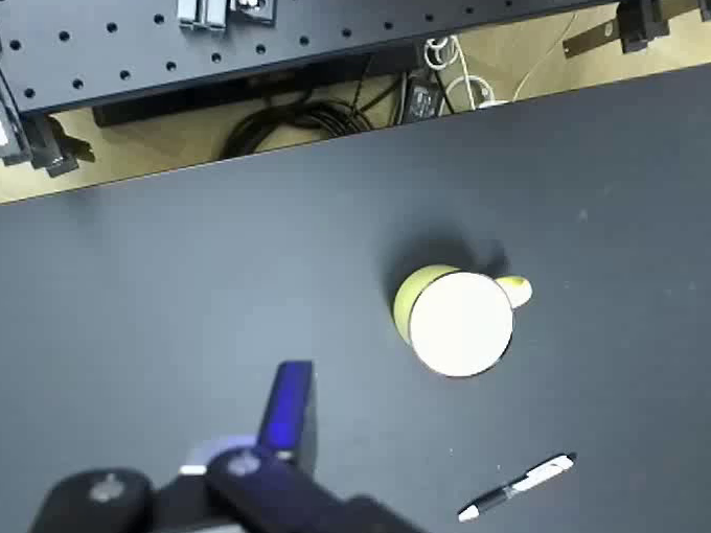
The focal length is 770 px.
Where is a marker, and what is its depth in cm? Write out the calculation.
Pixel: (562, 461)
Edges: (458, 517), (575, 455)
Span in the image = sqrt((575 - 458)**2 + (517 - 455)**2) = 132 px
Real span ~ 14.0 cm
Depth = focal length * real span / span in the image = 770 * 14.0 / 132 = 81.7 cm
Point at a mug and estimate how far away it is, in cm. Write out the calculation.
Pixel: (455, 304)
Edges: (393, 312), (512, 331)
Span in the image = sqrt((512 - 393)**2 + (331 - 312)**2) = 121 px
Real span ~ 10.7 cm
Depth = focal length * real span / span in the image = 770 * 10.7 / 121 = 68.1 cm
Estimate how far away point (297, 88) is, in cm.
134.1
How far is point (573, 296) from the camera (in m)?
0.776
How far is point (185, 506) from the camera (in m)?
0.114
